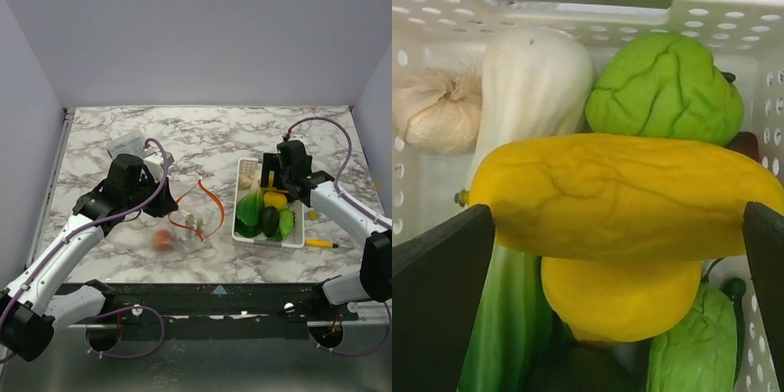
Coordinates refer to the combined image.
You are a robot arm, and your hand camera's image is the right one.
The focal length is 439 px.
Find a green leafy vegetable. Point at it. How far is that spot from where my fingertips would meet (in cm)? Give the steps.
Where the fingertips would meet: pixel (616, 213), depth ≈ 14.9 cm
Green leafy vegetable: pixel (665, 89), depth ≈ 17.9 cm
Ahead = object depth − fingertip depth = 17.9 − 14.9 = 3.0 cm
Right of the fingertips ≈ 1.9 cm
Down from the fingertips ≈ -4.7 cm
Total distance = √(ahead² + right² + down²) = √(3.0² + 1.9² + (-4.7)²) = 5.9 cm
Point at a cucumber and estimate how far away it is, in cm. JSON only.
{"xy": [693, 366], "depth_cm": 20.3}
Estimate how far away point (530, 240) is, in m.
0.146
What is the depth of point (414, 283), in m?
0.095
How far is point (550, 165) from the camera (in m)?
0.145
